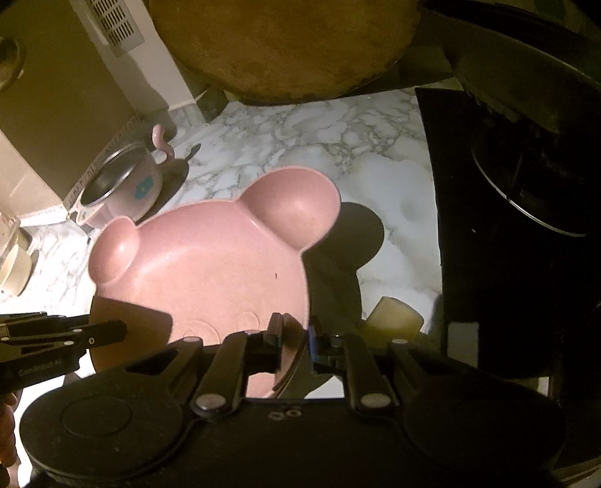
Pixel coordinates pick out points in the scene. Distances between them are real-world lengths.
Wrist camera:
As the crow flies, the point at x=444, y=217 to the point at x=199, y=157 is 35.1 cm.
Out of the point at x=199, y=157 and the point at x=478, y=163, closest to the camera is the point at x=478, y=163.
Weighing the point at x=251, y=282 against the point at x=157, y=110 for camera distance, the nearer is the point at x=251, y=282.
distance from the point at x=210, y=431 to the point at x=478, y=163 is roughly 32.0 cm
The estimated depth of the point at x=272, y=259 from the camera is 19.2 cm.
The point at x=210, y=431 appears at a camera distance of 4.7 cm.
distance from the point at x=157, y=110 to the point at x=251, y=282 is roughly 45.4 cm
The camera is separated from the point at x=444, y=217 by 22.9 cm.
